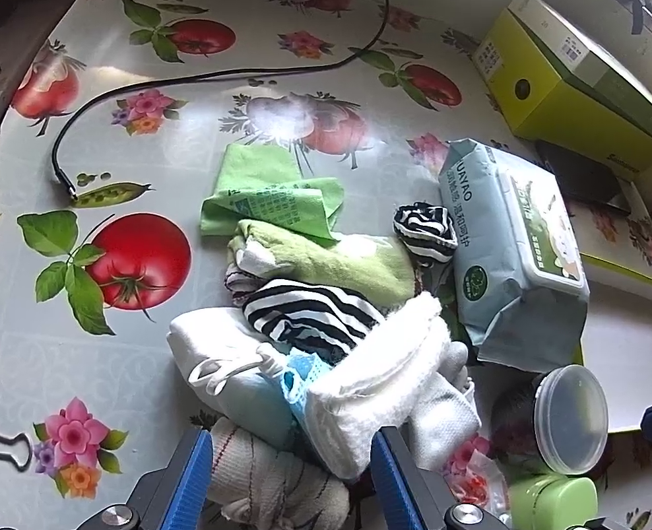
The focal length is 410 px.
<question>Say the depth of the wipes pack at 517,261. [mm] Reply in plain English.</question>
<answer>Close to 240 mm.</answer>
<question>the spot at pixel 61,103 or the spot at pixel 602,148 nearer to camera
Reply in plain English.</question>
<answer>The spot at pixel 61,103 is the nearer one.</answer>
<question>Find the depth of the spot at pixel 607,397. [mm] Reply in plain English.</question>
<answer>Approximately 298 mm.</answer>
